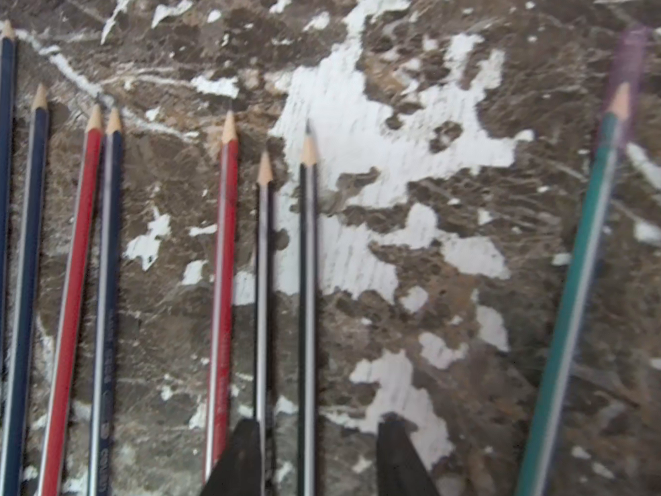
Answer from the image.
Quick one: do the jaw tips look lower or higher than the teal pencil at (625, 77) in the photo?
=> Lower
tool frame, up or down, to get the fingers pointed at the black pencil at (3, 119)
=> Up
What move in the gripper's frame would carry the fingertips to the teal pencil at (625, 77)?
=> 11.2 cm to the right, 4.8 cm up and 10.2 cm forward
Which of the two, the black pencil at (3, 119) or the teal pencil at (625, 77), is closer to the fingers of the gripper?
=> The teal pencil
